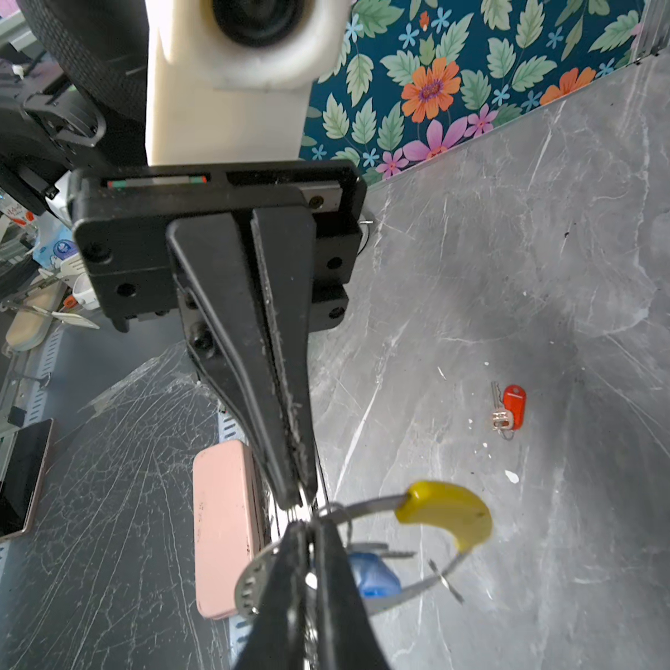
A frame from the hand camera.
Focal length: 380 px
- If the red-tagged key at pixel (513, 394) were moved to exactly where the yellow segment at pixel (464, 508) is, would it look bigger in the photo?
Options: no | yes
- yes
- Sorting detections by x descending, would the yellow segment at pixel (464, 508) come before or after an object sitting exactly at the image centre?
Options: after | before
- before
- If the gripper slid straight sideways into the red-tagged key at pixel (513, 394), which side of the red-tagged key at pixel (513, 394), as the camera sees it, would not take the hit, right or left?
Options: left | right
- right
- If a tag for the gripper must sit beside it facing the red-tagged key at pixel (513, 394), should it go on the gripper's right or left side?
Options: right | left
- right
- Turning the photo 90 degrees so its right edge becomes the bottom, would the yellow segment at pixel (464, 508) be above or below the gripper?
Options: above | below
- below
